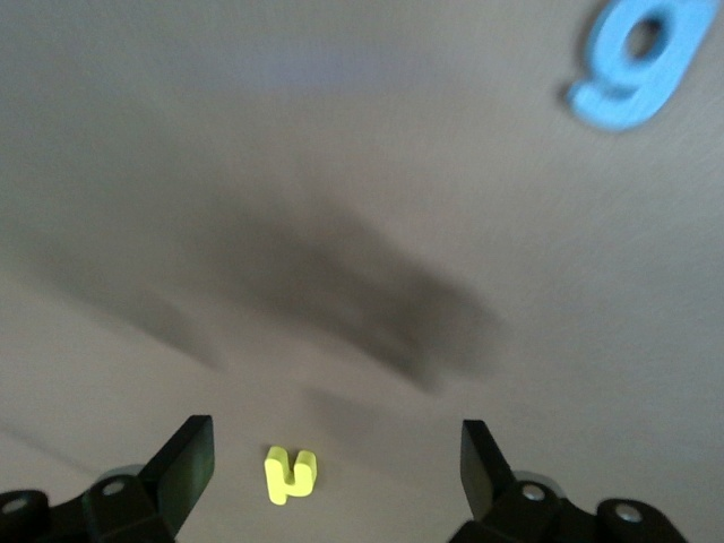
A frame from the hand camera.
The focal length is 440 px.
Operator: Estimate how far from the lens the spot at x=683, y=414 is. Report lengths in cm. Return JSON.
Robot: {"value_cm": 16.3}
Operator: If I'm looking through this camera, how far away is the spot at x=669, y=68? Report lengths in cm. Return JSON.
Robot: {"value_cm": 10.8}
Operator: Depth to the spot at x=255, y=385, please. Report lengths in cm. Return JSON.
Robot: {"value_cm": 19.2}
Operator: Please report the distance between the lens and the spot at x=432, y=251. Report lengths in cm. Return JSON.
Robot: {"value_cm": 14.9}
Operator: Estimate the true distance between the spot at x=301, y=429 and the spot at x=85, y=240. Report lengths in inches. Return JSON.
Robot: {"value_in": 4.7}
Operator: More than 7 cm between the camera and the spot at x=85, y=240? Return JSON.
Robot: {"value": true}
